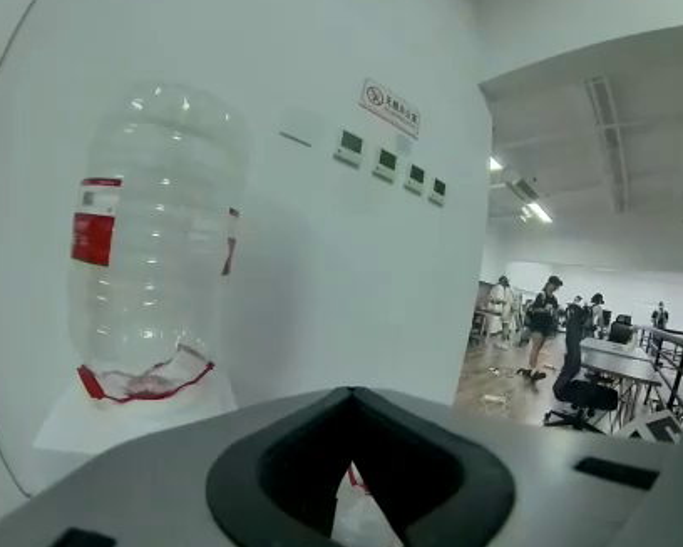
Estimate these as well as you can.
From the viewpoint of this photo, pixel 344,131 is 25.3 in away.
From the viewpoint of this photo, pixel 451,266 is 36.4 in away.
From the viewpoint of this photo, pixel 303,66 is 22.2 in away.
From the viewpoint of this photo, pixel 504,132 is 107.6 in away.
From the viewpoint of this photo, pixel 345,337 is 27.6 in away.
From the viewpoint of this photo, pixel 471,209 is 38.2 in away.
